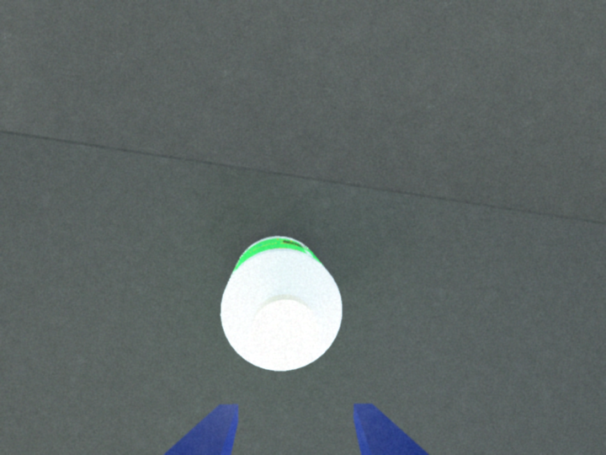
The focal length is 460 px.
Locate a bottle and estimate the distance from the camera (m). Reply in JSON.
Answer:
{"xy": [280, 305], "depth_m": 0.201}

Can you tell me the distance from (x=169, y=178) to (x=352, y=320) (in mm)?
168

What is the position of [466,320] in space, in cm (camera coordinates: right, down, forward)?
(12.4, 7.0, 34.8)

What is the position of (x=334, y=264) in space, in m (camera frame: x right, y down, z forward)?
(0.023, 0.027, 0.338)

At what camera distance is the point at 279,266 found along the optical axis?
232 millimetres

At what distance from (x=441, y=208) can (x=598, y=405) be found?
202 millimetres

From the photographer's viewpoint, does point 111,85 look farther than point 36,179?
Yes

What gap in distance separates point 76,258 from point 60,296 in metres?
0.029

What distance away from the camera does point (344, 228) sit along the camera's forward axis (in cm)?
33.6

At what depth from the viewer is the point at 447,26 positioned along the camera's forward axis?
106.8 centimetres

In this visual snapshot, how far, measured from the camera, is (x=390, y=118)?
1.072m

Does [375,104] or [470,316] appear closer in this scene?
[470,316]

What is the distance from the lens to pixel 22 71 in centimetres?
100.3

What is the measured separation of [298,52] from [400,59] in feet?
0.776

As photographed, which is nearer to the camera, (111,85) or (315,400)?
(315,400)

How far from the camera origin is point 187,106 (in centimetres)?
103.5

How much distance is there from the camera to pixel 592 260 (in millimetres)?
353

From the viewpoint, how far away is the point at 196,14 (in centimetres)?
102.3
